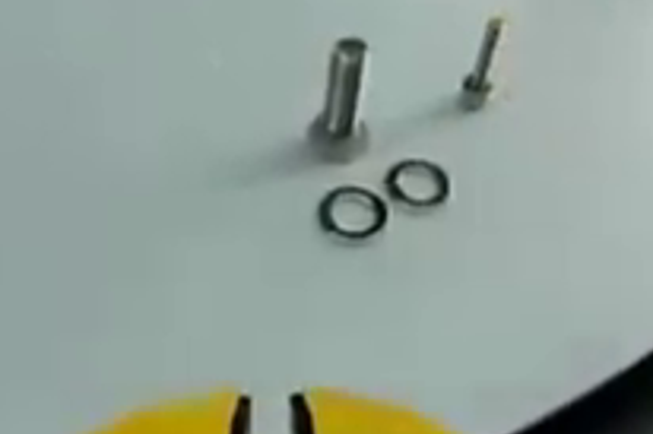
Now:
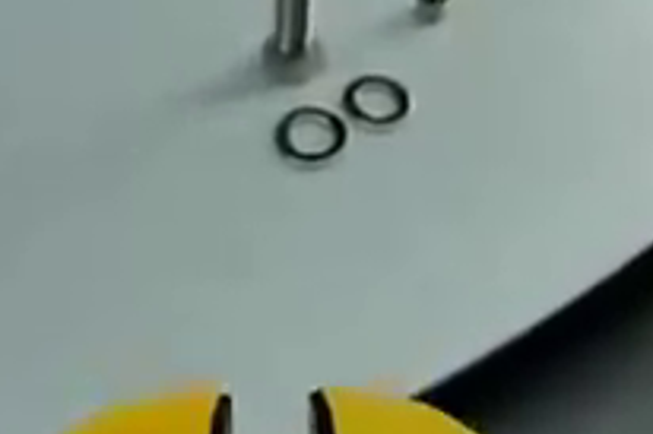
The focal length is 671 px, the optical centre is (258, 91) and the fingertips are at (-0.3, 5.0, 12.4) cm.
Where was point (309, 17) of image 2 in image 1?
[358, 99]
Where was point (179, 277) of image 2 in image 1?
[213, 340]
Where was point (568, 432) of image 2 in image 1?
out of view
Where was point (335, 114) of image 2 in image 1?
[378, 195]
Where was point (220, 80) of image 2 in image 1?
[265, 153]
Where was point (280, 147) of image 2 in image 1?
[322, 222]
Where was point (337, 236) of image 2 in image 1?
[373, 311]
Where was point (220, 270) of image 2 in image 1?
[254, 337]
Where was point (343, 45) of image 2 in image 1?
[389, 129]
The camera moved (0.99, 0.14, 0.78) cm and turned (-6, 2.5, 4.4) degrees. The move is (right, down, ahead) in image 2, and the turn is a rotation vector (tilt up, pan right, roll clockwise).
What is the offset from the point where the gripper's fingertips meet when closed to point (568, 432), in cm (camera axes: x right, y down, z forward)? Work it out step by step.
Same point in image 1: out of view, so can't triangulate
Depth by eye ≈ 23.0 cm
Right of the camera ≈ 12.8 cm
Down from the camera ≈ 14.1 cm
Offset = (right, down, depth) - fingertips = (12.8, 14.1, 23.0) - (-0.3, 5.0, 12.4) = (13.1, 9.1, 10.6) cm
Between the fingers? no
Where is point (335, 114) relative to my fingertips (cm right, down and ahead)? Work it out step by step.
Same point in image 1: (378, 195)
Lens distortion: too large to triangulate
Depth by eye ≈ 33.8 cm
Right of the camera = (x - centre x) × depth / focal length = (335 - 258) × 33.8 / 671 = 3.9 cm
Down from the camera = (y - centre y) × depth / focal length = (114 - 91) × 33.8 / 671 = 1.2 cm
Offset = (right, down, depth) - fingertips = (3.9, 1.2, 33.8) - (-0.3, 5.0, 12.4) = (4.2, -3.8, 21.4) cm
Between the fingers? no
